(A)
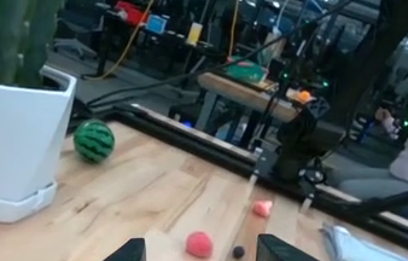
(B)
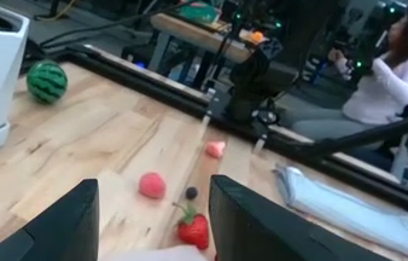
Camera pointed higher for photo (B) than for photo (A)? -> no
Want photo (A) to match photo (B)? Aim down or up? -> down
